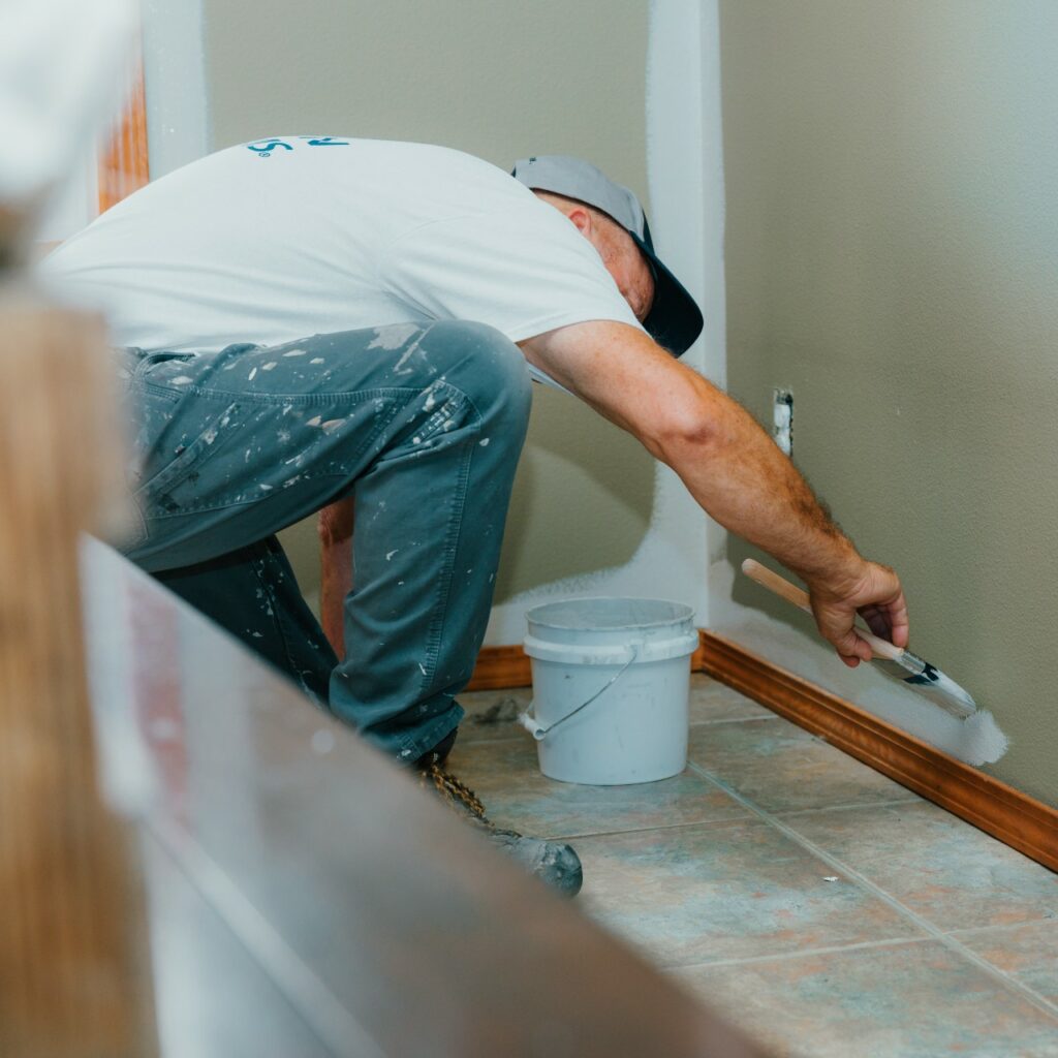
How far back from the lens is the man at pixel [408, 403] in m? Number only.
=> 2.1
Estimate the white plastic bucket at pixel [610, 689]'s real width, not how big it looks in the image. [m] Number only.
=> 0.2
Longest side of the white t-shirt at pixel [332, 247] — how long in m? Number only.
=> 0.6
